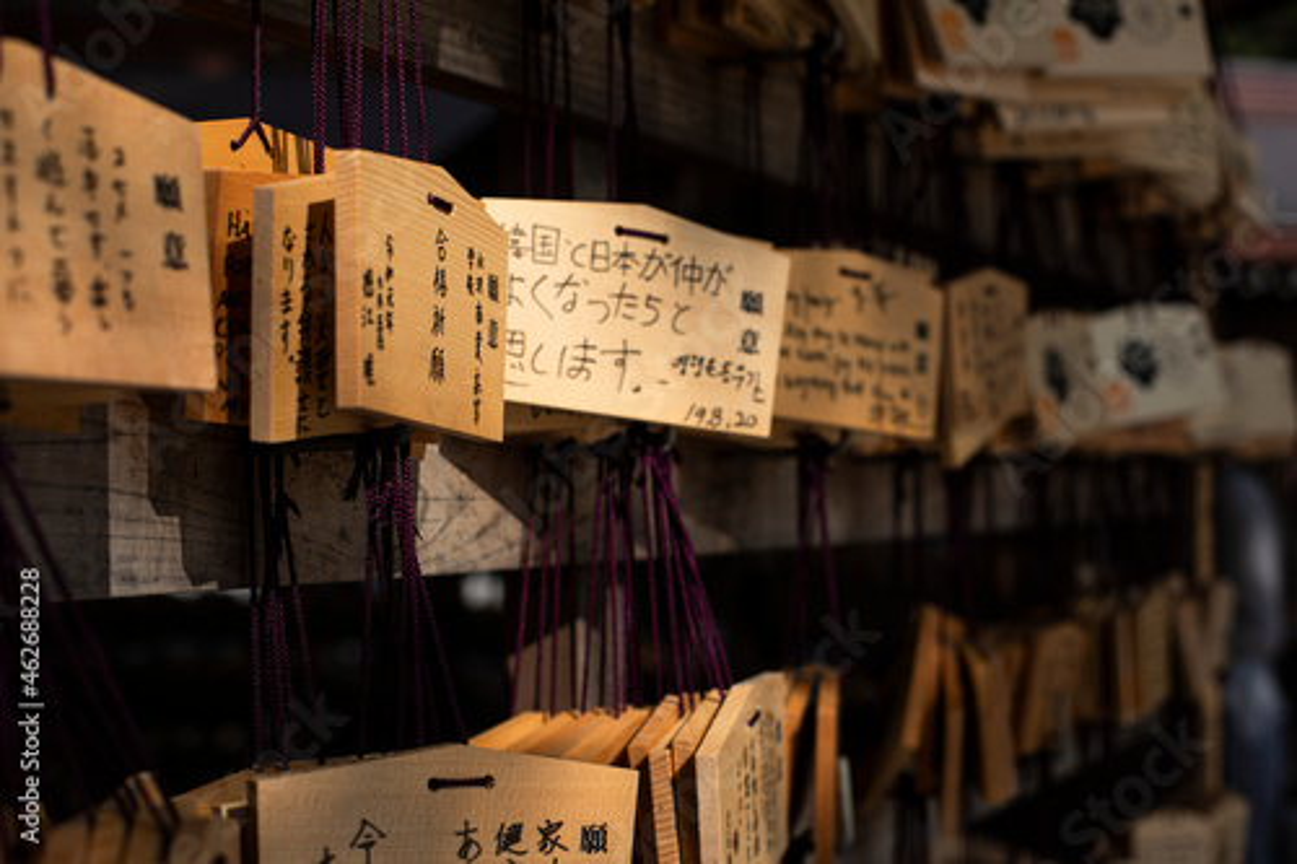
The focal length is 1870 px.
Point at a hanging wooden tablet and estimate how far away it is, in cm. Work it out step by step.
Position in the image: (447, 808)
Edges: (255, 813), (634, 805)
Apparent size = √((634 − 255)² + (813 − 805)²) = 379 px
Actual size ≈ 13.6 cm
Depth = focal length × actual size ÷ apparent size = 1870 × 13.6 ÷ 379 = 67.1 cm
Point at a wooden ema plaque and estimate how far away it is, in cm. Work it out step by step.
Position in the image: (642, 315)
Edges: (509, 271), (776, 364)
Apparent size = √((776 − 509)² + (364 − 271)²) = 283 px
Actual size ≈ 11.5 cm
Depth = focal length × actual size ÷ apparent size = 1870 × 11.5 ÷ 283 = 76.0 cm
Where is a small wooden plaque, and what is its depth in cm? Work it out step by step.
Position in the image: (418, 297)
Edges: (390, 156), (444, 429)
Apparent size = √((444 − 390)² + (429 − 156)²) = 278 px
Actual size ≈ 9.7 cm
Depth = focal length × actual size ÷ apparent size = 1870 × 9.7 ÷ 278 = 65.2 cm
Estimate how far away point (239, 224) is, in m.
0.660
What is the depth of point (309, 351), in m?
0.646
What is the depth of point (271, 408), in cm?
64.0
